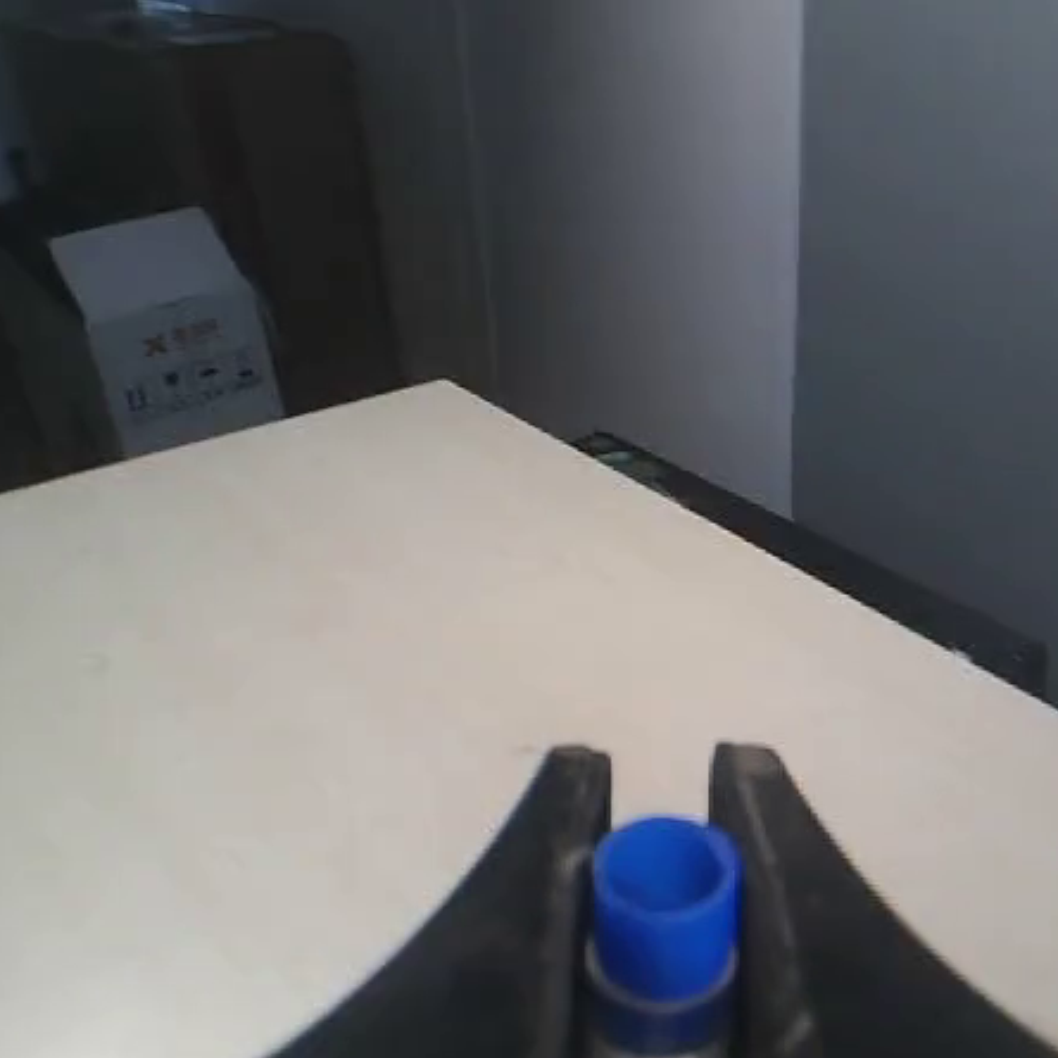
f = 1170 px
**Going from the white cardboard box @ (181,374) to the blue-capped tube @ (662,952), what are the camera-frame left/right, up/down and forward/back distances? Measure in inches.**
right by 23.7 inches, down by 8.1 inches, back by 54.1 inches

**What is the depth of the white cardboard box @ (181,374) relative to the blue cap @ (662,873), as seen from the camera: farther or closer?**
farther

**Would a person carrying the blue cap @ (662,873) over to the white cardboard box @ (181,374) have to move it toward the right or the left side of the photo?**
left

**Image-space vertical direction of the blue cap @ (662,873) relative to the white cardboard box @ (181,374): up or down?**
down

